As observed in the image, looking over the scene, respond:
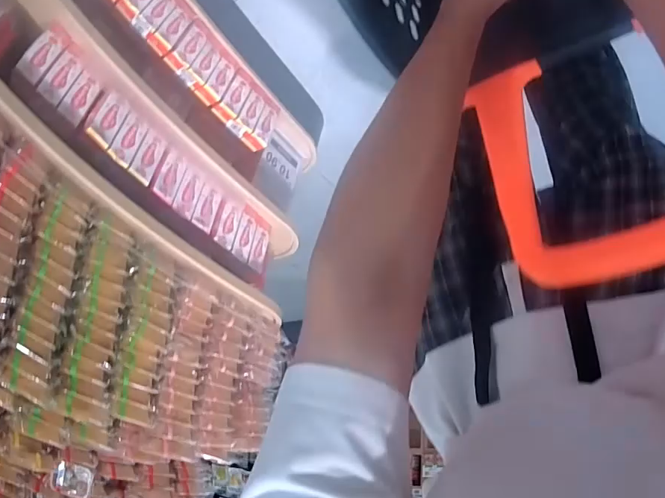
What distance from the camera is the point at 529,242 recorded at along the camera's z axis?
364mm

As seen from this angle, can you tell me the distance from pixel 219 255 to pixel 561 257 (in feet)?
2.499

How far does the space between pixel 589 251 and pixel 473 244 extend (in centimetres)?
20.8

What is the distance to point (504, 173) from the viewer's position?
396 millimetres

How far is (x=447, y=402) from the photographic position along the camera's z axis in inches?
19.07

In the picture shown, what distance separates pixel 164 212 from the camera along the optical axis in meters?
0.869

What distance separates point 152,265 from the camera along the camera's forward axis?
0.822 meters

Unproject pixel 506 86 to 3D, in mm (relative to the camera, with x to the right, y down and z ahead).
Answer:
(172, -164, 422)

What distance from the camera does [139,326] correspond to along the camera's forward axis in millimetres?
776

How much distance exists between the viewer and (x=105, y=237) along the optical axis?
75.1 cm

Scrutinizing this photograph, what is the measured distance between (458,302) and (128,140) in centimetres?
65.9

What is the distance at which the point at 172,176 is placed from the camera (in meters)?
0.895

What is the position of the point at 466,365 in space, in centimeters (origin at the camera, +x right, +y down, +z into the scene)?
(13.9, 13.0, 47.8)

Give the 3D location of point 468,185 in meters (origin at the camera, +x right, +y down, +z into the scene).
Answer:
(0.173, -0.081, 0.569)

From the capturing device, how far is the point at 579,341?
0.377m
